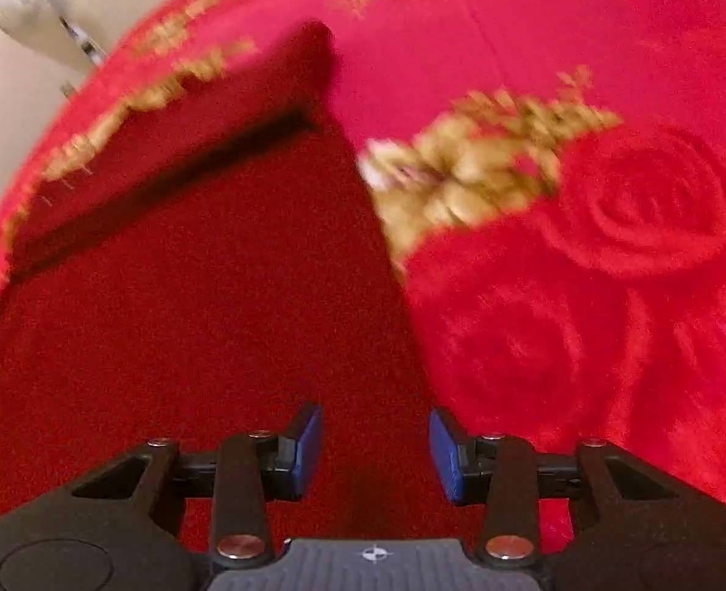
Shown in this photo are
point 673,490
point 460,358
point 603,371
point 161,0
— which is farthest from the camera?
point 161,0

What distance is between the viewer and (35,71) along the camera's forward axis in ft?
5.238

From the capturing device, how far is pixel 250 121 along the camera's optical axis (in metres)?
0.361

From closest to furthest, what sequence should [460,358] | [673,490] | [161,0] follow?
[673,490], [460,358], [161,0]

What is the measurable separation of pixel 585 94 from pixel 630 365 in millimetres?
231

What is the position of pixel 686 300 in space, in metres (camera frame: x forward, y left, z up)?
(0.197, -0.170, -0.002)

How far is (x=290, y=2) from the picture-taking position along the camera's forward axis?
2.297ft

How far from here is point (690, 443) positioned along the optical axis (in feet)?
0.539

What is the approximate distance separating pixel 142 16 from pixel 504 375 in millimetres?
2413

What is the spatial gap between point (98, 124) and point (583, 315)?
2.744ft

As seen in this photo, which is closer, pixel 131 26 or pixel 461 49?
pixel 461 49

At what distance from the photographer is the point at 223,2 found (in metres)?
0.909

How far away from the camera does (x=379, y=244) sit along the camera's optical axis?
0.924 feet

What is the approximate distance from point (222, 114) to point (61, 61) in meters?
2.202

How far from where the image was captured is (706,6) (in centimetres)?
35.3

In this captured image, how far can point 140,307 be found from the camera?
0.316 metres

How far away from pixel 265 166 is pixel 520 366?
0.252 metres

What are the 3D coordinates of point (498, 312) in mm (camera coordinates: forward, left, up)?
(233, -71, -9)

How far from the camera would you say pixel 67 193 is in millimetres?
463

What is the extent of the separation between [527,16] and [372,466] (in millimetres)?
481

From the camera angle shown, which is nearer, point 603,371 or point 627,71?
point 603,371

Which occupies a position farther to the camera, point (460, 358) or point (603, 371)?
point (460, 358)

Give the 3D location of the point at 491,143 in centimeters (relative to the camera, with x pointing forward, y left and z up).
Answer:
(30.4, -9.1, 10.9)
